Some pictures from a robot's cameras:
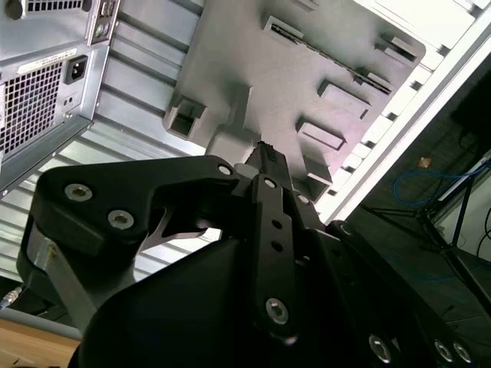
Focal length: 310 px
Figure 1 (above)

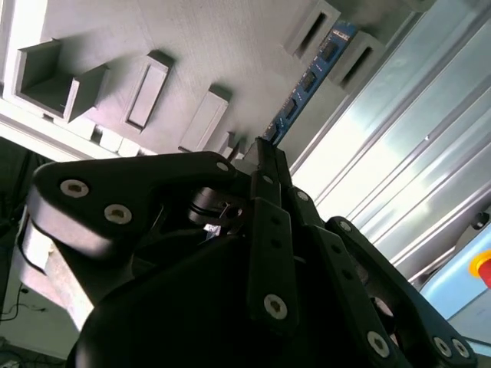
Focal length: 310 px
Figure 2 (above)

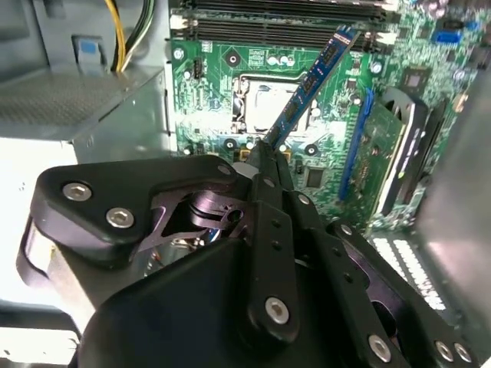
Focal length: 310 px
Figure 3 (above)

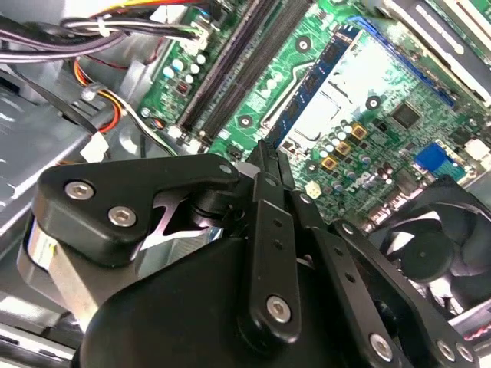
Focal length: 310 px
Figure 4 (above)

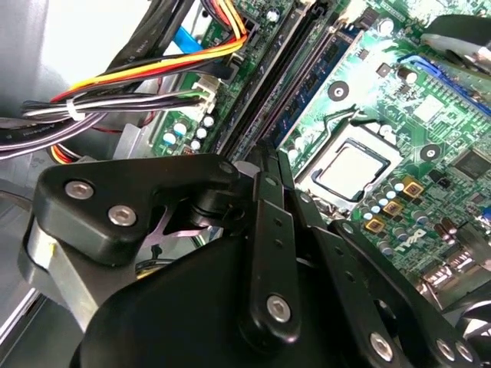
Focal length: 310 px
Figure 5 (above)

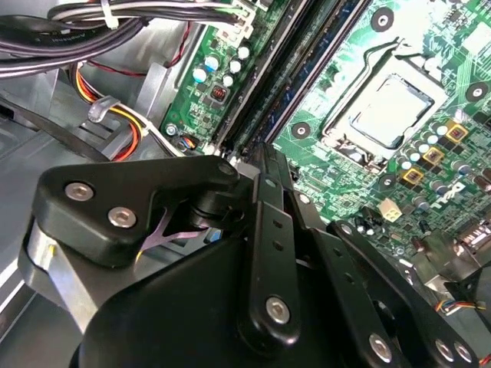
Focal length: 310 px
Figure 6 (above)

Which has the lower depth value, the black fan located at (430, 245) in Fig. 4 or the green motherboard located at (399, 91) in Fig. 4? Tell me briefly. It looks like the black fan is nearer.
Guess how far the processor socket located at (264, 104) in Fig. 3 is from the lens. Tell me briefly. I'd say 25.3 cm.
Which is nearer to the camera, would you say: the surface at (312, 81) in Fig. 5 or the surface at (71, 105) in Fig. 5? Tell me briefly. I'd say the surface at (71, 105) in Fig. 5.
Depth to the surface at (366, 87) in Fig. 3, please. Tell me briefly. 24.7 cm from the camera.
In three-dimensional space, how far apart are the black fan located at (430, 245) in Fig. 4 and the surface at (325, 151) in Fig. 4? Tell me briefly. Approximately 10.8 cm.
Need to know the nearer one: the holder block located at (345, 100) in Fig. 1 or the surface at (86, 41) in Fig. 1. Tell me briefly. Going with the surface at (86, 41) in Fig. 1.
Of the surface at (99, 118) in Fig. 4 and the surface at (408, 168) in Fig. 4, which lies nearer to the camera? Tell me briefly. The surface at (99, 118) in Fig. 4 sits closer.
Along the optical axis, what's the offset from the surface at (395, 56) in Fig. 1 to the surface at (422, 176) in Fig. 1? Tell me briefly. By about 101.0 cm.
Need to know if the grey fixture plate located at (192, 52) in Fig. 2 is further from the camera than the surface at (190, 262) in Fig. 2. Yes.
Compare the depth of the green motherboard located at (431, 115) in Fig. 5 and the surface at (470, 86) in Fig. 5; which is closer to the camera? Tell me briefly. Pretty sure it's the surface at (470, 86) in Fig. 5.
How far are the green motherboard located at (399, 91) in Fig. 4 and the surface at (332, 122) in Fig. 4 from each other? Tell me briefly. It comes to 5.7 cm.
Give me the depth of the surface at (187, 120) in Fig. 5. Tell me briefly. Roughly 18.5 cm from the viewpoint.
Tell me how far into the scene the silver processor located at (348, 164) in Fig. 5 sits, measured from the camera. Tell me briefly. Roughly 19.4 cm.
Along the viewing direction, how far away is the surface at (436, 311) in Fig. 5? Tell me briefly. The surface at (436, 311) in Fig. 5 sits about 9.6 cm away.
